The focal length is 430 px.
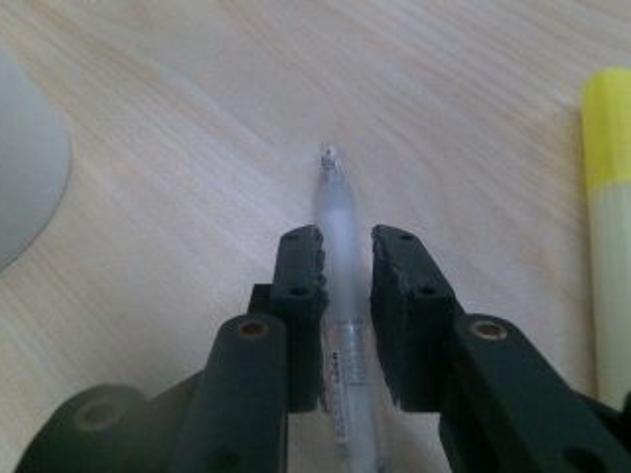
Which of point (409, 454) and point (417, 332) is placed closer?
point (417, 332)

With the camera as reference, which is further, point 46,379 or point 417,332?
point 46,379

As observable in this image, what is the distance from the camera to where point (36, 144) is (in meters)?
0.117

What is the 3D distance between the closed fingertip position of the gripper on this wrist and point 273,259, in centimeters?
2.1

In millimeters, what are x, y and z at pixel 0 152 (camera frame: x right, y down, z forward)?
(-78, -21, 104)

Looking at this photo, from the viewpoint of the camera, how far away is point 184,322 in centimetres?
11.4

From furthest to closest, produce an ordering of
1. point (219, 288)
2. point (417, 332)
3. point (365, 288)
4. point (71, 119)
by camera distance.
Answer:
1. point (71, 119)
2. point (219, 288)
3. point (365, 288)
4. point (417, 332)

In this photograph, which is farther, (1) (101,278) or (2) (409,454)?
(1) (101,278)

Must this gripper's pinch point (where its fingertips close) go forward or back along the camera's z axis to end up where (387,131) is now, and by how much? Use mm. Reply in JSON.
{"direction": "forward", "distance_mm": 26}

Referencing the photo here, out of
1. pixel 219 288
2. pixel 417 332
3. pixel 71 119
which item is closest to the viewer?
pixel 417 332

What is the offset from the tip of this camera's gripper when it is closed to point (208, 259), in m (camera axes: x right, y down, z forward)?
(-0.037, 0.000, 0.009)

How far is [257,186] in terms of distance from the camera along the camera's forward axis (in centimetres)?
13.0

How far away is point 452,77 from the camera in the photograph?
0.147m

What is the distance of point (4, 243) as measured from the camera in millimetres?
115

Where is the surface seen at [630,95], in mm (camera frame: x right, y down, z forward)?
(91, -41, 124)

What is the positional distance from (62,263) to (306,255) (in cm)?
7.9

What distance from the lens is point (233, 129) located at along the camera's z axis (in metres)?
0.139

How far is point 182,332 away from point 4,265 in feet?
0.182

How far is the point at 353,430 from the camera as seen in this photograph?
0.269 ft

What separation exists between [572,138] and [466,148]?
35 millimetres

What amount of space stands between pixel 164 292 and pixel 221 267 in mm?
17

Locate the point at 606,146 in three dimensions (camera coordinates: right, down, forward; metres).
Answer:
(0.082, -0.025, 0.121)

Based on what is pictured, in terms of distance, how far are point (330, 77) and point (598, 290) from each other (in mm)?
103

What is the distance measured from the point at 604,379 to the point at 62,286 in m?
0.141

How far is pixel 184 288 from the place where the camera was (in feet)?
0.386

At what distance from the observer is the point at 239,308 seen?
0.115 meters

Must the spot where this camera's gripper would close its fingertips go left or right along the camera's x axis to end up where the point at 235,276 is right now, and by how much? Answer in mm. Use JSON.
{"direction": "left", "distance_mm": 29}
